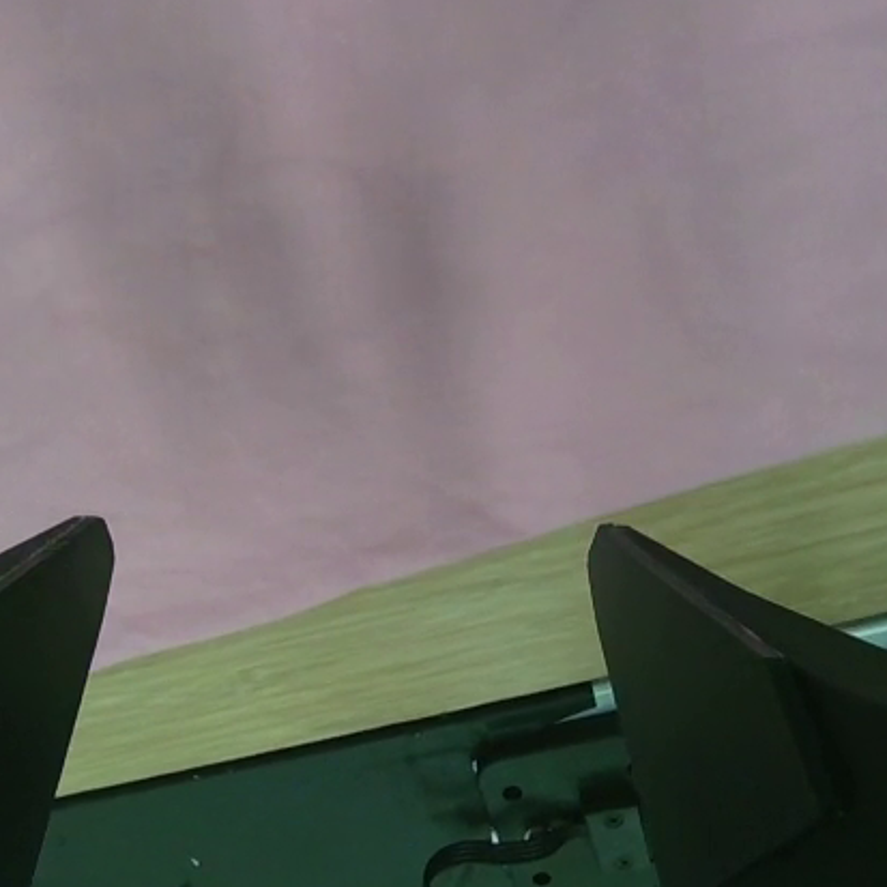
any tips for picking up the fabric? pinch a fold gently and lift slowly
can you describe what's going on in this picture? a pink cloth with soft wrinkles fills most of the view, lying over a light wooden surface whose edge shows below it. two dark gripper fingers poke in from the lower left and right. along the bottom there's some dark hardware with a bracket, screws and a black cable.
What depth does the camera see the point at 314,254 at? 21.6 cm
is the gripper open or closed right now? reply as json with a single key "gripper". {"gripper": "open"}
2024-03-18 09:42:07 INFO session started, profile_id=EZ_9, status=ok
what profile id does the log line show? the profile id in the log is EZ_9.
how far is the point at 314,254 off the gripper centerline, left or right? 0.9 cm left
